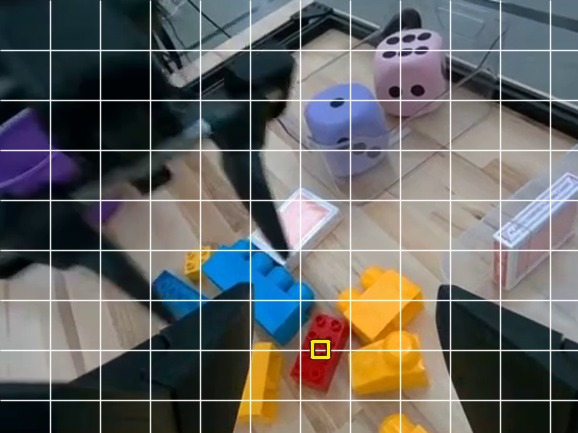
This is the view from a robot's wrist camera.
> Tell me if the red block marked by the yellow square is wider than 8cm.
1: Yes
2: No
2
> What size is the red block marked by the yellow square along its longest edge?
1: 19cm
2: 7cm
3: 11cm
2
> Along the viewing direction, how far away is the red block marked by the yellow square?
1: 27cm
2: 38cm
2
